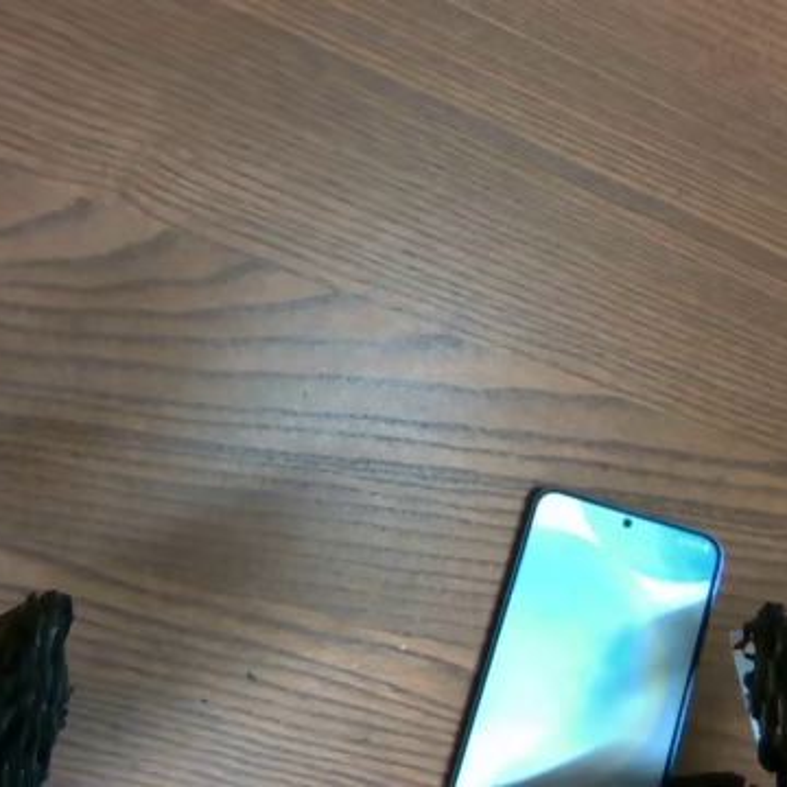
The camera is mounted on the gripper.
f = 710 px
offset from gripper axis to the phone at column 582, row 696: 67 mm to the right / 166 mm down.
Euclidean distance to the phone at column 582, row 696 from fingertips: 225 mm.
